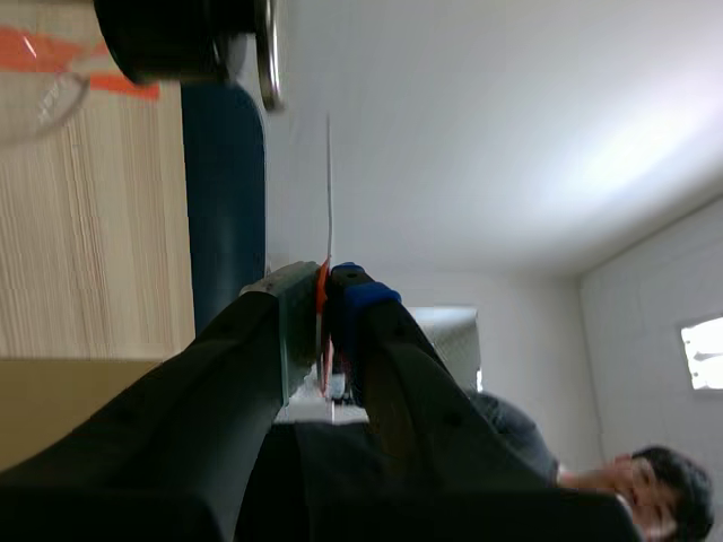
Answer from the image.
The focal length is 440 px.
Q1. How far does the cap near [180, 40] lie from the point of view of this shot?
A1. about 0.10 m

Q2. How much farther from the viewer is the point at [526, 317] than the paddle near [329, 193]?
A2. about 0.83 m

Q3. Which of the point at [599, 425] and the point at [219, 225] is the camera farther from?
A3. the point at [599, 425]

Q4. The point at [598, 365]: less than 1 m from camera? Return a boolean.
A4. false

Q5. distance from the cap near [180, 40] to the paddle near [329, 193]?
A5. about 1.80 m

Q6. Camera distance of the point at [565, 166]?
A6. about 1.66 m

Q7. What's the spatial distance between the point at [290, 234] and the point at [526, 317]?
A7. about 1.51 m

Q8. Report the depth value at the point at [568, 232].
A8. about 2.19 m

